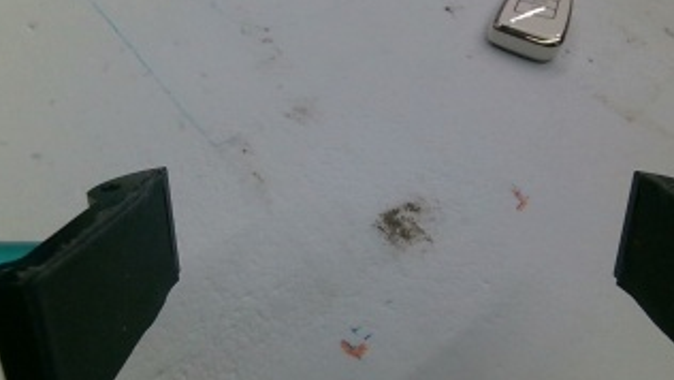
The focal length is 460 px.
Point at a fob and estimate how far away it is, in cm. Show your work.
Pixel: (527, 30)
Edges: (504, 6), (565, 31)
Span in pixels = √((565 − 504)² + (31 − 6)²) = 66 px
Physical span ≈ 3.7 cm
Depth = focal length × physical span ÷ span in pixels = 460 × 3.7 ÷ 66 = 25.8 cm
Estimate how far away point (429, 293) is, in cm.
17.4
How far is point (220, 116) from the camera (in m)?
0.216
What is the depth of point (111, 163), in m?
0.194
